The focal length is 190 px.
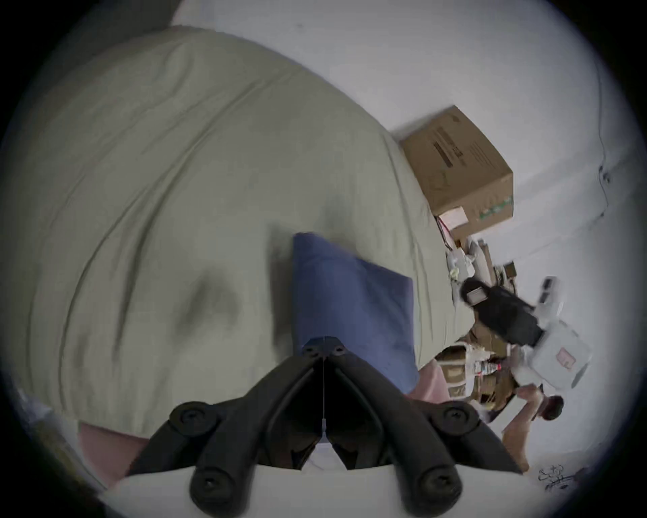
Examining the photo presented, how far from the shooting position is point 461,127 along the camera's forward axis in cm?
73.0

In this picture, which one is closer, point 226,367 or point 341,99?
point 226,367

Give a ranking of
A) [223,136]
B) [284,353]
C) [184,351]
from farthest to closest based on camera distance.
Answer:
1. [223,136]
2. [284,353]
3. [184,351]

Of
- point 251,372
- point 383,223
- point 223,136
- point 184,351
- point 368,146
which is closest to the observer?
point 184,351

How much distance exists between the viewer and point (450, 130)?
0.79m

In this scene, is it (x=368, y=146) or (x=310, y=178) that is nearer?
(x=310, y=178)

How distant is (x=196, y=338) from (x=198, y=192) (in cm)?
13.9

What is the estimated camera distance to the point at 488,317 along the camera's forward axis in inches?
6.34

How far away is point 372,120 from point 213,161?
0.96 m

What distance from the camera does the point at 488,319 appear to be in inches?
6.30

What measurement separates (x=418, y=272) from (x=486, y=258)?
1.44 meters

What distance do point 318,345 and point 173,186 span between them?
0.19 meters

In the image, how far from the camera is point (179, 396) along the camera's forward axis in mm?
93

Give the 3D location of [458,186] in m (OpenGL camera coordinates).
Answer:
(0.669, 0.362, -0.756)

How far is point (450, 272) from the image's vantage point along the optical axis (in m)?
0.71

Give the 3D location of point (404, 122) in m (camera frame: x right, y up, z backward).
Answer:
(0.506, 0.857, -0.927)

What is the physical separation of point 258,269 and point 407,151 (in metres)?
1.24

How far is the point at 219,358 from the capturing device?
128 millimetres

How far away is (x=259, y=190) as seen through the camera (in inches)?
8.33

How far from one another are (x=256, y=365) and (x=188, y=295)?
0.08 metres

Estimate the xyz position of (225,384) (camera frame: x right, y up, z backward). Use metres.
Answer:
(-0.080, -0.102, -0.121)

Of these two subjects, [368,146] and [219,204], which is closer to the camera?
[219,204]

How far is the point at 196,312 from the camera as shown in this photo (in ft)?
0.42
